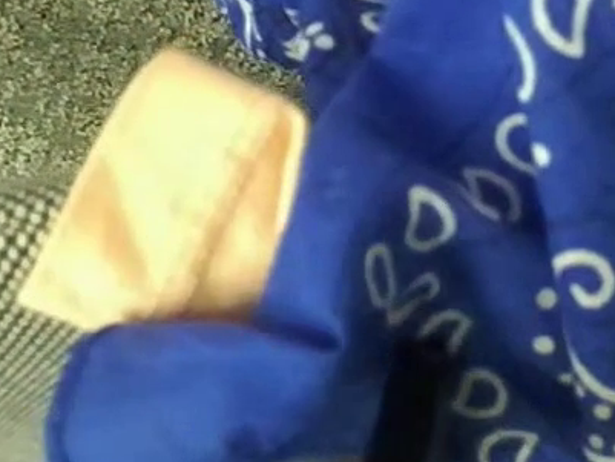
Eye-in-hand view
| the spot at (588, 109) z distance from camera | 131 millimeters |
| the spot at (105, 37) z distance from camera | 1025 millimeters |
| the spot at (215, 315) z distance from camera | 146 millimeters |
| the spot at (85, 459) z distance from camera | 146 millimeters |
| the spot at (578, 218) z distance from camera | 133 millimeters |
